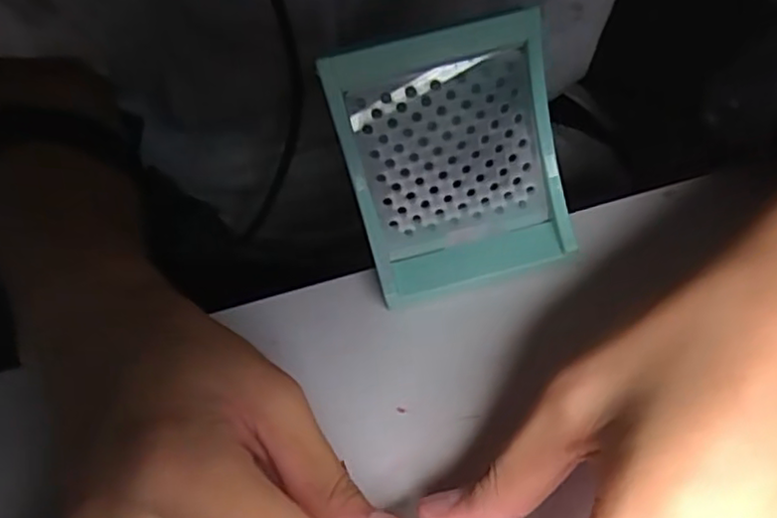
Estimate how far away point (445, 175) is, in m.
0.232
